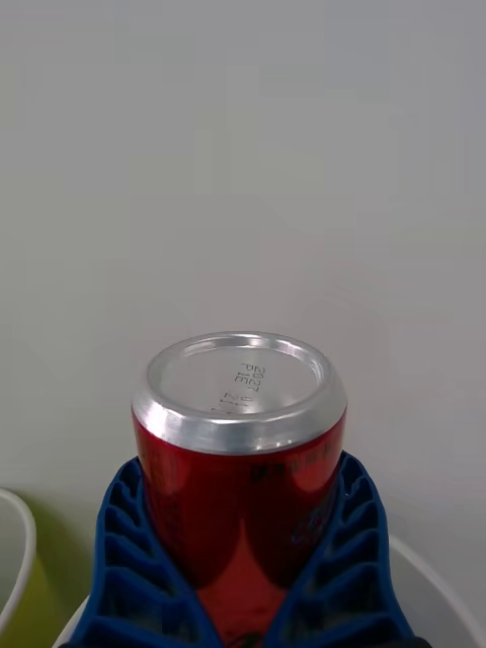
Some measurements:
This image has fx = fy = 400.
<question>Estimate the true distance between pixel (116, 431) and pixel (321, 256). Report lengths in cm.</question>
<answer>17.0</answer>
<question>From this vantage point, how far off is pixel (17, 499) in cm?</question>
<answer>28.4</answer>
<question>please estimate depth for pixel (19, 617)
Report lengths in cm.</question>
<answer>23.3</answer>
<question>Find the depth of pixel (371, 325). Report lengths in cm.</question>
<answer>20.5</answer>
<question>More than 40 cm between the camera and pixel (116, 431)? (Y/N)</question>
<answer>N</answer>
